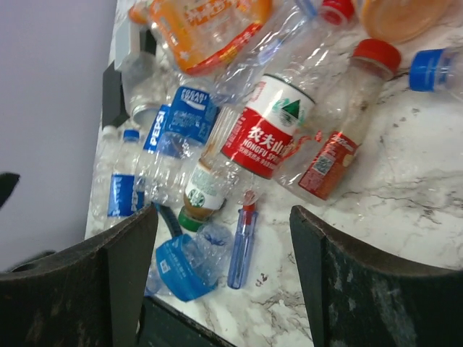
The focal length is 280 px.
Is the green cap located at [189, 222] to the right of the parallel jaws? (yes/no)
No

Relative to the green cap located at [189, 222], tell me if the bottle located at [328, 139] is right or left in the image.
Right

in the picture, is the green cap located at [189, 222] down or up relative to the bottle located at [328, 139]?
Down

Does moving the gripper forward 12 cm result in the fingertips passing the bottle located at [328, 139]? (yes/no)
Yes

